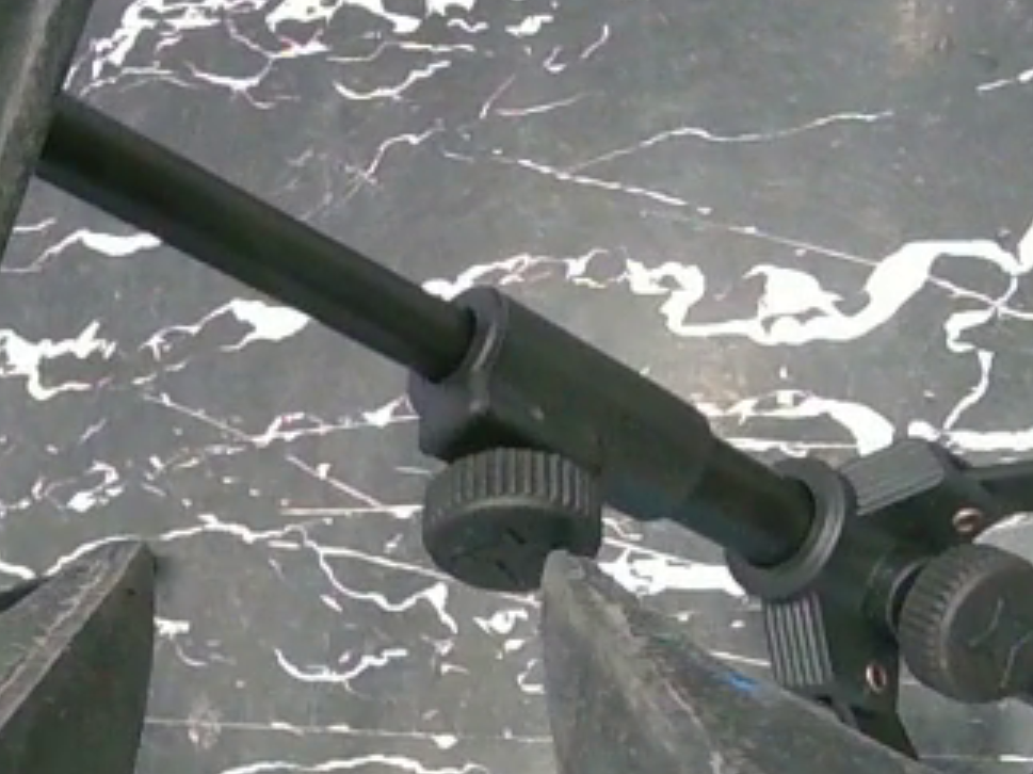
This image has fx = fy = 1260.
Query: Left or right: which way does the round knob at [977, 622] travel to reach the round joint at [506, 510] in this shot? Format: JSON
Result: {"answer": "left"}
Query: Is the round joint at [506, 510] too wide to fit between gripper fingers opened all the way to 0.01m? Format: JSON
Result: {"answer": true}
